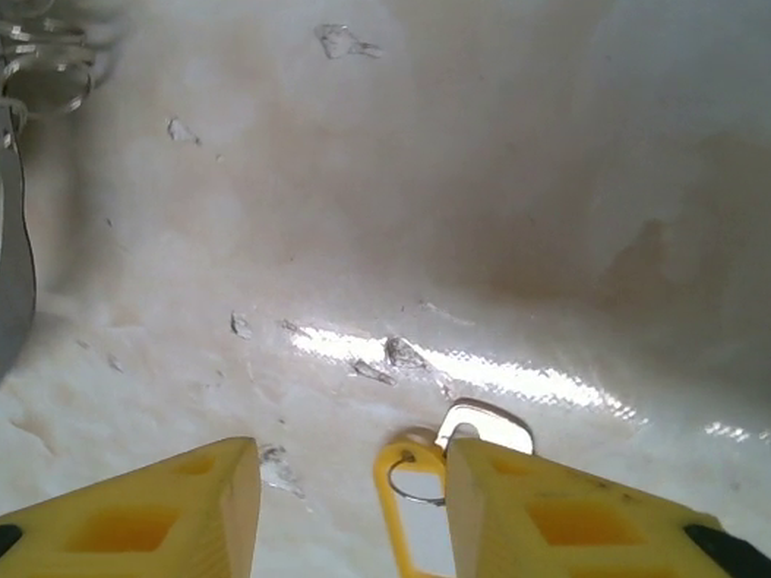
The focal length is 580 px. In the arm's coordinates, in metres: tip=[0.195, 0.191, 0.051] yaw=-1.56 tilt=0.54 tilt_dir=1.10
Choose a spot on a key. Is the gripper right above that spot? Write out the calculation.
Key: at (484, 425)
Where the gripper would land: (443, 366)
Gap right in the image ≈ 0.010 m
Gap up in the image ≈ -0.012 m
Image right, in the arm's axes = (cos(yaw), sin(yaw)) = (cos(-1.56), sin(-1.56)) = (0.011, -1.000)
Image up, in the arm's axes = (-sin(yaw), cos(yaw)) = (1.000, 0.011)
Move = gap right * image right + gap up * image up = 0.010 * (0.011, -1.000) + (-0.012) * (1.000, 0.011) = (-0.012, -0.010) m
Target = tip + move = (0.195, 0.191) + (-0.012, -0.010) = (0.183, 0.181) m
Distance to move = sqrt((-0.012)^2 + (-0.010)^2) = 0.016 m
Lined up (within 0.02 m)? 0.016 < 0.02, so yes
